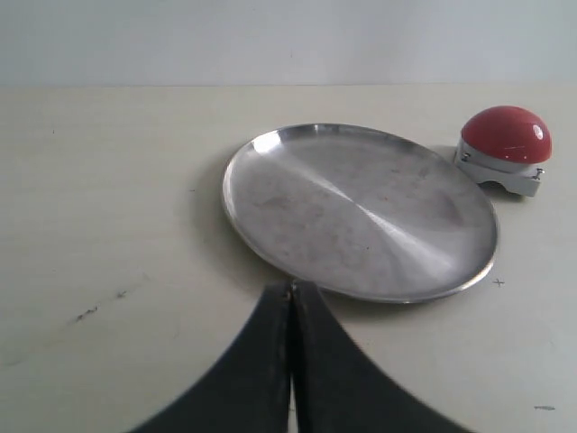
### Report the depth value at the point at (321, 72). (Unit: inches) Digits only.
25.0

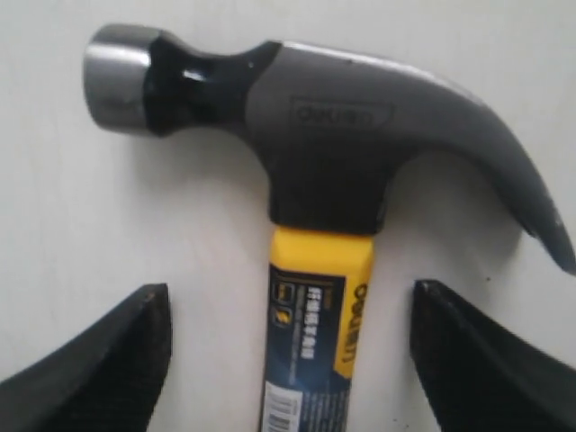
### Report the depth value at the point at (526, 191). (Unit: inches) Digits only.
3.5

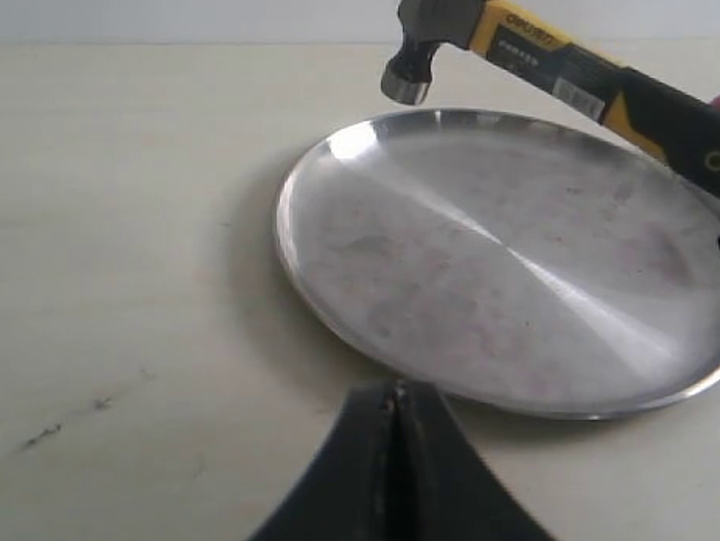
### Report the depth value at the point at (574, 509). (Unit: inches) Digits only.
12.0

